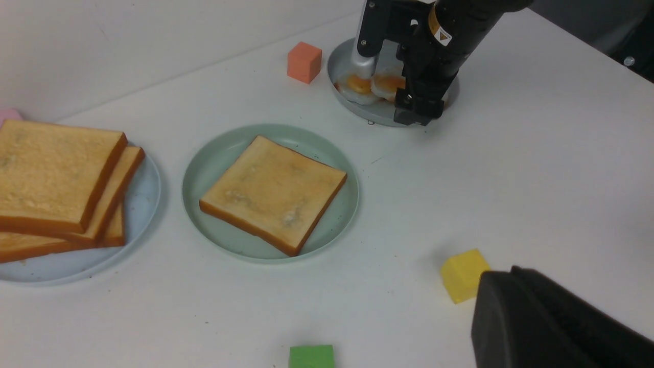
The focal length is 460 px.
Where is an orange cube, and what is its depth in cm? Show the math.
Position in the image: (304, 61)
Opposite edges: (296, 79), (311, 45)
Span in pixels = sqrt((311 - 296)^2 + (79 - 45)^2) = 37 px
Physical span: about 4.9 cm
Depth = focal length * physical span / span in pixels = 460 * 4.9 / 37 = 60.9 cm
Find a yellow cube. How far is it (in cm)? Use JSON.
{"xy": [462, 274], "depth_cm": 43.3}
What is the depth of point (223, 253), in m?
0.458
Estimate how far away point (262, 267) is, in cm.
45.3
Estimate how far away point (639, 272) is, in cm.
50.1
